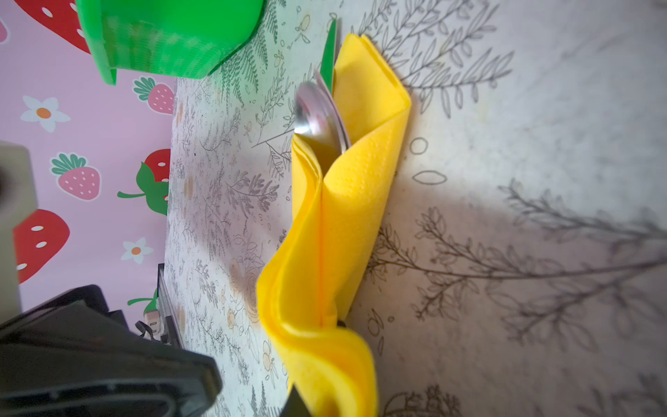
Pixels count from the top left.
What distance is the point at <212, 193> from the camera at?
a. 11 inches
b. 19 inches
a
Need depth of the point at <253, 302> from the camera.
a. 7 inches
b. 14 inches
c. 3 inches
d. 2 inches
a
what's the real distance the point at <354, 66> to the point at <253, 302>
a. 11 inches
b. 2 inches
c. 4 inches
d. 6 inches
d
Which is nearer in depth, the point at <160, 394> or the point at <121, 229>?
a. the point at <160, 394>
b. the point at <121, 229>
a
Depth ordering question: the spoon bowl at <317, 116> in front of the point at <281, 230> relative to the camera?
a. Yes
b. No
a
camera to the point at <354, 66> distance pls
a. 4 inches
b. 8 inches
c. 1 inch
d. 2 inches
a
